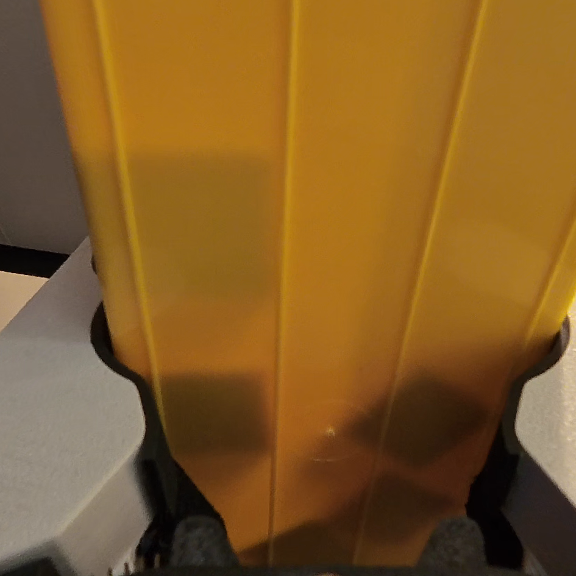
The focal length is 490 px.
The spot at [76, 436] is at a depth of 75 millimetres.
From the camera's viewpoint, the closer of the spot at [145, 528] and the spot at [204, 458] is the spot at [145, 528].
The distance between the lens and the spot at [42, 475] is 70 millimetres.
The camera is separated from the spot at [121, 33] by 61 millimetres.
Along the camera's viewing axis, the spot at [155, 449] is 75 millimetres out.
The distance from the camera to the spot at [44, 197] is 876 millimetres.
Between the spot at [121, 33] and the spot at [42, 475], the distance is 58 millimetres.
